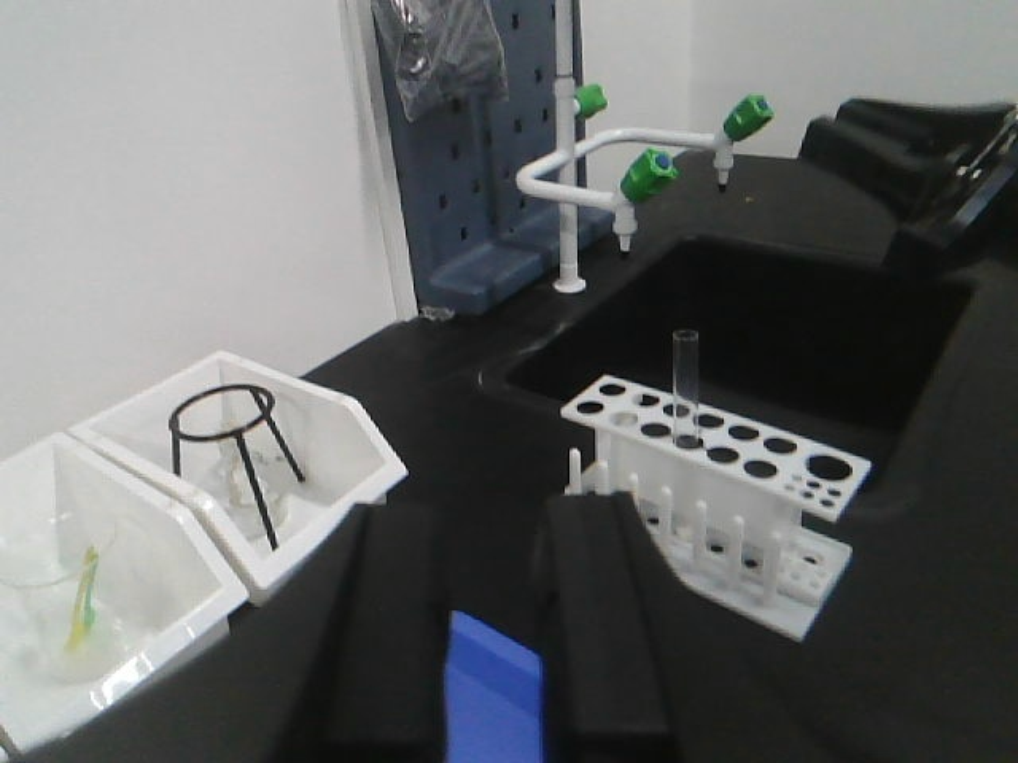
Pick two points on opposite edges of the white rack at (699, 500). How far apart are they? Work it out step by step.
Actual size ≈ 22.5 cm
Edge pixels: (569, 452), (848, 556)
Apparent size = sqrt((848 - 569)^2 + (556 - 452)^2) = 298 px
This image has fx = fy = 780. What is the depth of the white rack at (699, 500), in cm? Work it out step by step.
Depth = focal length * actual size / apparent size = 780 * 22.5 / 298 = 58.9 cm
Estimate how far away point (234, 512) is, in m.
0.635
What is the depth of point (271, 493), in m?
0.672
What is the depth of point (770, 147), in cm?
152.1
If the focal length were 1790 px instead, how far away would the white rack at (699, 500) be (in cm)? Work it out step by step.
Depth = focal length * actual size / apparent size = 1790 * 22.5 / 298 = 135.2 cm
